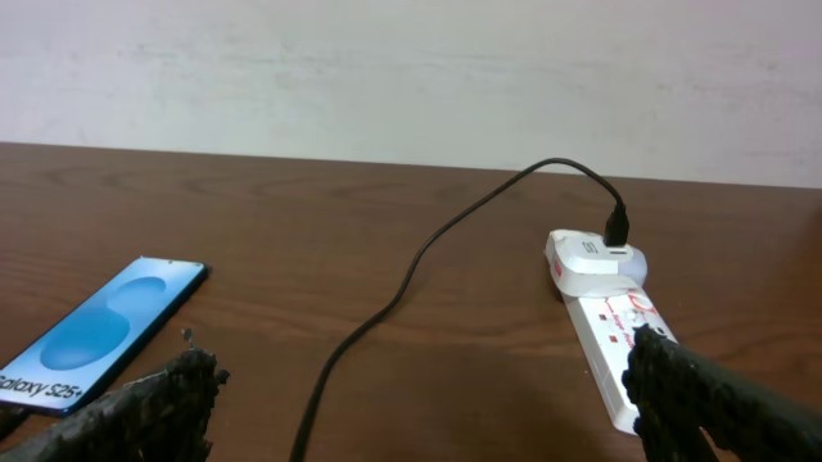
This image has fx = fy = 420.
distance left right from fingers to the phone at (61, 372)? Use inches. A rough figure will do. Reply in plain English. Seen from the wrist camera, the phone at (61, 372) is offset from the fingertips by 9 inches to the left.
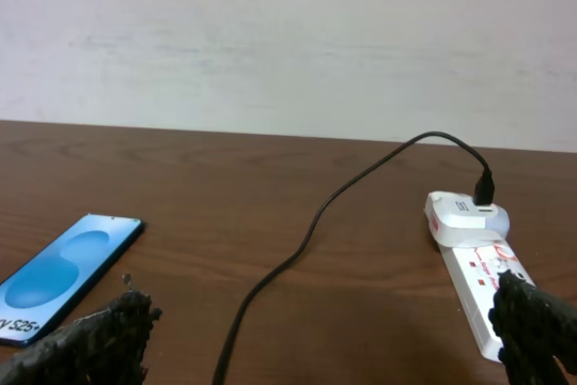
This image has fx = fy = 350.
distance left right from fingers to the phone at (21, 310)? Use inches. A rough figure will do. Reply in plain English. Seen from the wrist camera, the phone at (21, 310) is offset from the fingertips by 9 inches to the left.
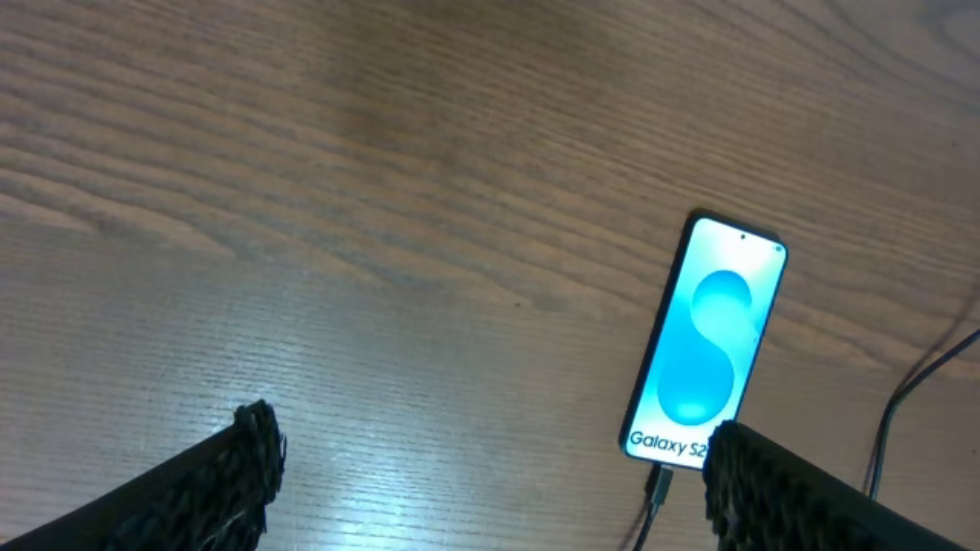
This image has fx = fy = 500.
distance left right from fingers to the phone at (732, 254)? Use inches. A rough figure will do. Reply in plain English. Seen from the wrist camera, the phone at (732, 254) is offset from the fingertips by 6 inches to the right.
